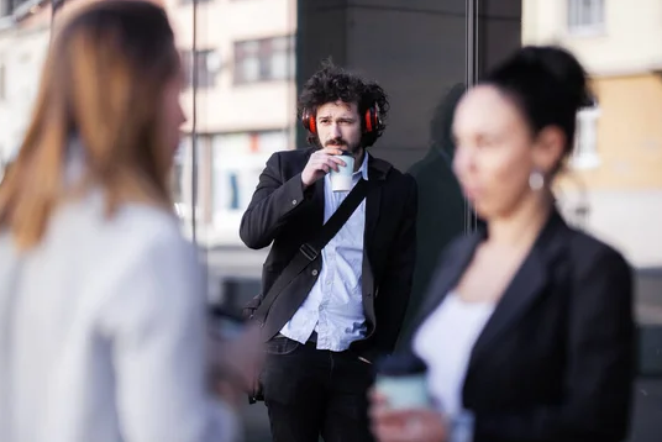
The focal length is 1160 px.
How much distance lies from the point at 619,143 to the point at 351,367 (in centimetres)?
154

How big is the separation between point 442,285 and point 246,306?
79.6 inches

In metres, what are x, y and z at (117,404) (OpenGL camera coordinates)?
(-0.34, -0.29, -1.82)

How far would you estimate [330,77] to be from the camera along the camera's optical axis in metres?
4.10

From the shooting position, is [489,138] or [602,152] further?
[602,152]

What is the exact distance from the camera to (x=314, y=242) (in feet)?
12.9

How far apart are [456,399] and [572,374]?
219 millimetres

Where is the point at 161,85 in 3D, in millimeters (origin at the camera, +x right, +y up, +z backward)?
(-283, 225, -1931)

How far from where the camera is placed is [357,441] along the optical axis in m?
3.93

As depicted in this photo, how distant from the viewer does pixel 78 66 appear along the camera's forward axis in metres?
1.91

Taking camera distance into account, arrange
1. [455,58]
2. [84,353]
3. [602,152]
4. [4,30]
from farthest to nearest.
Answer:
[4,30]
[455,58]
[602,152]
[84,353]

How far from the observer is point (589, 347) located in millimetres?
1925

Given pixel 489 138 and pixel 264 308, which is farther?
pixel 264 308

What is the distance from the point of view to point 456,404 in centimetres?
204

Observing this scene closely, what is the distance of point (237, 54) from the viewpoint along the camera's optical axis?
24.1 feet

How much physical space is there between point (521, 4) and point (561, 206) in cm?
298

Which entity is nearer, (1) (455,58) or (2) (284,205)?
(2) (284,205)

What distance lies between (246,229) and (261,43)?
3326mm

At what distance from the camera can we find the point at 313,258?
3.92 metres

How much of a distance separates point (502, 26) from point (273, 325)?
84.8 inches

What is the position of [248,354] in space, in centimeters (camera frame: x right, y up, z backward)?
(-14, -23, -199)

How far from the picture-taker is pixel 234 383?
1.98m

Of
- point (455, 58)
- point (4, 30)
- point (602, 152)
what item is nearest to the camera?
point (602, 152)
